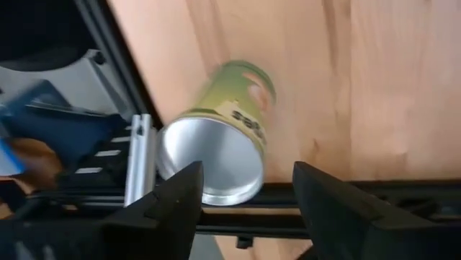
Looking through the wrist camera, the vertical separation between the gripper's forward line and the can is 0.9 centimetres up.
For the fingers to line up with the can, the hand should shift 1.9 centimetres left.
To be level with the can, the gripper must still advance 1.9 centimetres.
